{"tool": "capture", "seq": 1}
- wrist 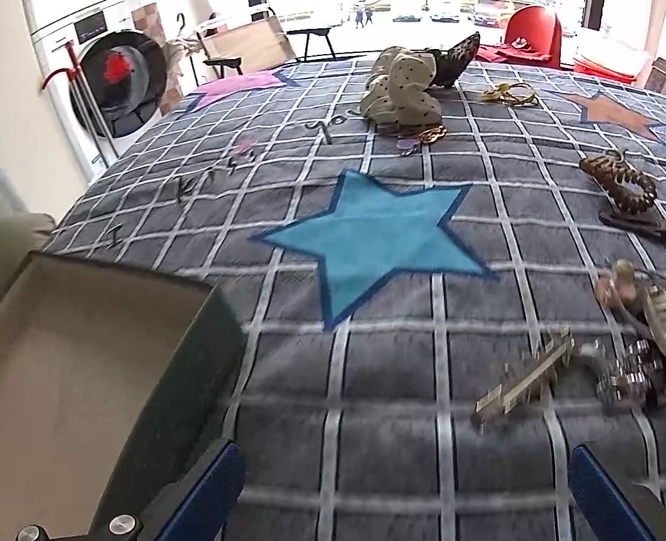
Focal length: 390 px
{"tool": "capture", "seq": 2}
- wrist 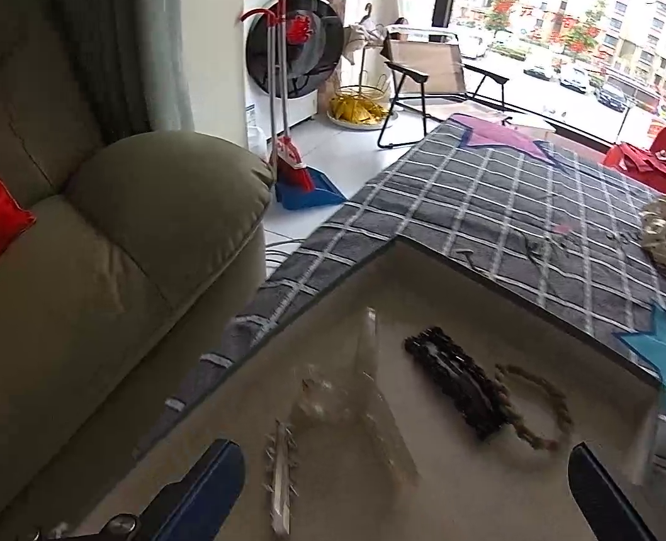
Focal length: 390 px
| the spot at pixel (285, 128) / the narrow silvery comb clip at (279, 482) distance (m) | 1.260 |
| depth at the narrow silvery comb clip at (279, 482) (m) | 0.165 |
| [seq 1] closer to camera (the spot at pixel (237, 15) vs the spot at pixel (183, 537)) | spot at pixel (183, 537) |
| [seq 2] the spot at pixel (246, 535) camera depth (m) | 0.151 |
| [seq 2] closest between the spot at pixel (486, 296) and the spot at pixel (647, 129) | spot at pixel (486, 296) |
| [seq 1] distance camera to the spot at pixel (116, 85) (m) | 1.394 |
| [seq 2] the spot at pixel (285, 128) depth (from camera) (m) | 1.271 |
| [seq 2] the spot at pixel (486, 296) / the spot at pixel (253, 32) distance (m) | 1.523 |
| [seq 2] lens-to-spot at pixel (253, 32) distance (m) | 1.323 |
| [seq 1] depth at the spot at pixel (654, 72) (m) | 1.266 |
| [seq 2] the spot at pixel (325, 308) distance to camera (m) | 0.232 |
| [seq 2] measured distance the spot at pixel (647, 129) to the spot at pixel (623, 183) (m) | 1.794 |
